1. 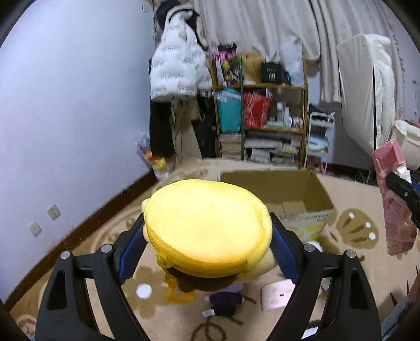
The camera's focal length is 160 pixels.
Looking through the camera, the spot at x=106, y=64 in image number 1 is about 832 mm away.
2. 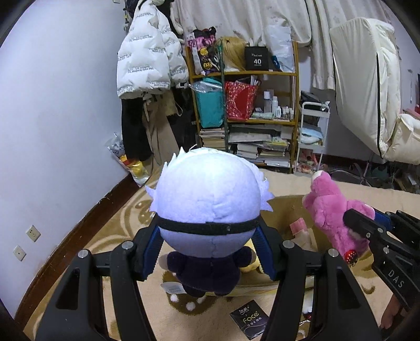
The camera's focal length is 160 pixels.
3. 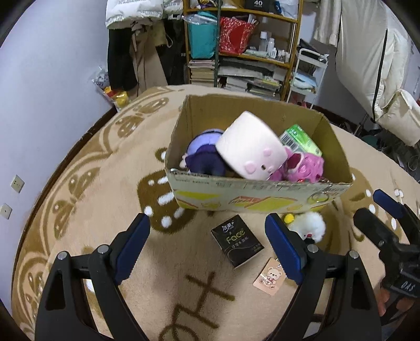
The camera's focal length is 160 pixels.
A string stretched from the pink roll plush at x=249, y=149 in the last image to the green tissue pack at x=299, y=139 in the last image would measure 132 mm.
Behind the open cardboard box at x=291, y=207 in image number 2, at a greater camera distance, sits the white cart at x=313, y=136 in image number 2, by 626 mm.
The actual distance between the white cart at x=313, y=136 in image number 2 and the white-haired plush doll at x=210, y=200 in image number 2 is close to 1099 mm.
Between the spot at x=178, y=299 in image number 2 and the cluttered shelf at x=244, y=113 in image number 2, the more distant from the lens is the cluttered shelf at x=244, y=113 in image number 2.
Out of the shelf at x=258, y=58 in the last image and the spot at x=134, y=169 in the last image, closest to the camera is the spot at x=134, y=169 in the last image.
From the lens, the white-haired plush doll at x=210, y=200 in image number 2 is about 78 mm away.
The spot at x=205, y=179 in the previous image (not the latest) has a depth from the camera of 82 mm.
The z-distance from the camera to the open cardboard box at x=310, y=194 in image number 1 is 371 mm.
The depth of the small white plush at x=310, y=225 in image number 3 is 191 mm.
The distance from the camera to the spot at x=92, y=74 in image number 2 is 773 mm.
